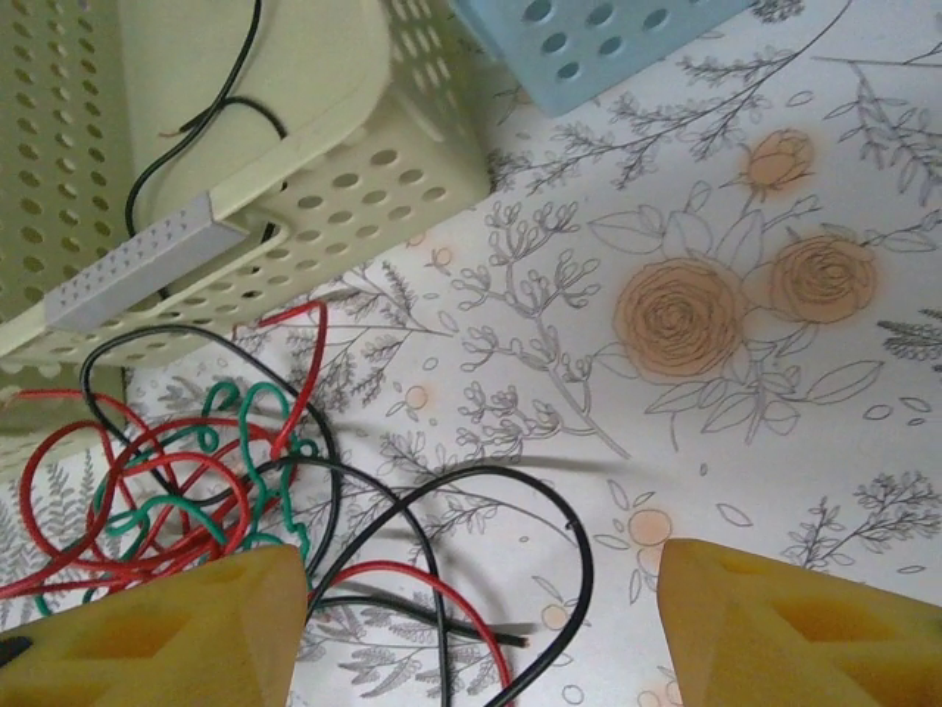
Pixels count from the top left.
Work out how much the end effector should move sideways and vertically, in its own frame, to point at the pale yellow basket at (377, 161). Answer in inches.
Left: 1.1 inches; up: 2.0 inches.
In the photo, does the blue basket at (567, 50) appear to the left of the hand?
No.
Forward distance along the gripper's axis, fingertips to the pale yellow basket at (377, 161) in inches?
4.1 inches.
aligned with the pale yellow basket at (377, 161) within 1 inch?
No.
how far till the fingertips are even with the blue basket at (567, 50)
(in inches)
5.0 inches.
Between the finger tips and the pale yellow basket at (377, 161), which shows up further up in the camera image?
The pale yellow basket at (377, 161).
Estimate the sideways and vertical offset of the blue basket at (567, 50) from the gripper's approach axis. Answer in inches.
Right: 1.1 inches; up: 3.2 inches.
